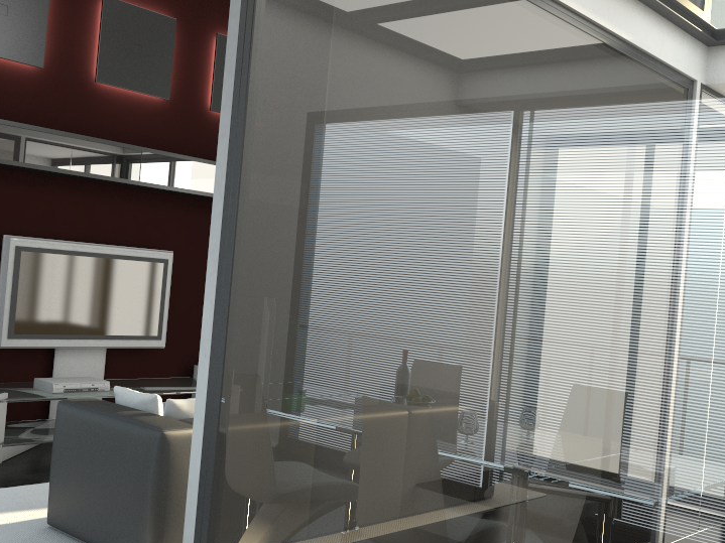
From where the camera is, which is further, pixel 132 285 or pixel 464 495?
pixel 132 285

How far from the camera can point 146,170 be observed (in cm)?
708

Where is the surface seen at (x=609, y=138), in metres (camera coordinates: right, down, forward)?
(0.50, -0.27, 1.80)

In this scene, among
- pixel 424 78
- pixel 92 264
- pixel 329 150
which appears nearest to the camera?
pixel 424 78

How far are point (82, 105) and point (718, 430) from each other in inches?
246

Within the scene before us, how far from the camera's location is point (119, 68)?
281 inches

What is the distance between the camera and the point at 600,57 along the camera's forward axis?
1.83 metres

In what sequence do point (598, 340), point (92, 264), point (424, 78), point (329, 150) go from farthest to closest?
1. point (92, 264)
2. point (329, 150)
3. point (424, 78)
4. point (598, 340)

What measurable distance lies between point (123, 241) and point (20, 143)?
4.14 ft

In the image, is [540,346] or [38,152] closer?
[540,346]

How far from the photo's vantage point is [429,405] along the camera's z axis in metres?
2.07

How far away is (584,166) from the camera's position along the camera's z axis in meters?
1.84

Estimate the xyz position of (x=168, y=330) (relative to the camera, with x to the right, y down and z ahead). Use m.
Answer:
(-1.65, 0.51, 7.68)

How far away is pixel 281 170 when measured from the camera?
246 cm

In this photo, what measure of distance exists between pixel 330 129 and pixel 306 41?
0.90 ft

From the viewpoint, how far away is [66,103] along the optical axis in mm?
6877

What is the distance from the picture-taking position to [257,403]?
8.10ft

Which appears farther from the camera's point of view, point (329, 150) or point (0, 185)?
point (0, 185)

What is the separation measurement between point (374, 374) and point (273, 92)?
863 mm

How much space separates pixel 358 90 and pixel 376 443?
89 centimetres

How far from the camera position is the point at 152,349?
7.58 metres

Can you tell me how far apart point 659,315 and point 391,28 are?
1.00m

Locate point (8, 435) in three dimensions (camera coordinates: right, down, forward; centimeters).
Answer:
(-239, 111, 613)
